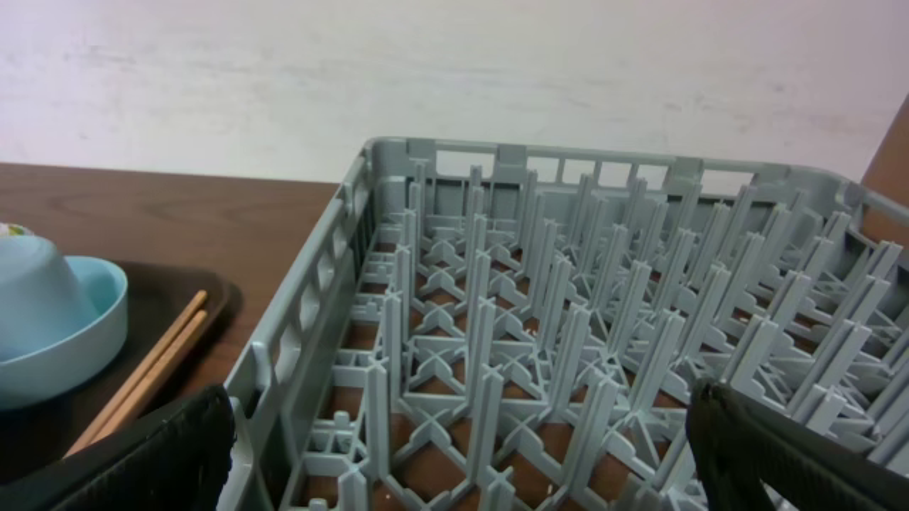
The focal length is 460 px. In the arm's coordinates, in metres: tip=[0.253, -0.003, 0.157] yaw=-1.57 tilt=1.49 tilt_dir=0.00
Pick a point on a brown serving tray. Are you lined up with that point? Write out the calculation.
Brown serving tray: pixel (43, 427)
Where the gripper would land if lowered straight down: below the image
Gap right in the image ≈ -0.237 m
Gap up in the image ≈ 0.118 m
Image right, in the arm's axes = (cos(yaw), sin(yaw)) = (cos(-1.57), sin(-1.57)) = (0.001, -1.000)
Image up, in the arm's axes = (-sin(yaw), cos(yaw)) = (1.000, 0.001)
Move = gap right · image right + gap up · image up = -0.237 · (0.001, -1.000) + 0.118 · (1.000, 0.001) = (0.118, 0.237) m
Target = tip + move = (0.253, -0.003) + (0.118, 0.237) = (0.371, 0.234) m
Length of the move = √(0.118² + 0.237²) = 0.265 m
Lined up (within 0.02 m)? 0.265 ≥ 0.02, so no
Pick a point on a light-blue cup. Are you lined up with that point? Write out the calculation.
Light-blue cup: pixel (49, 311)
Where the gripper would land if lowered straight down: below the image
Gap right in the image ≈ -0.237 m
Gap up in the image ≈ 0.152 m
Image right, in the arm's axes = (cos(yaw), sin(yaw)) = (cos(-1.57), sin(-1.57)) = (0.001, -1.000)
Image up, in the arm's axes = (-sin(yaw), cos(yaw)) = (1.000, 0.001)
Move = gap right · image right + gap up · image up = -0.237 · (0.001, -1.000) + 0.152 · (1.000, 0.001) = (0.152, 0.237) m
Target = tip + move = (0.253, -0.003) + (0.152, 0.237) = (0.405, 0.234) m
Length of the move = √(0.152² + 0.237²) = 0.282 m
Lined up (within 0.02 m)? 0.282 ≥ 0.02, so no
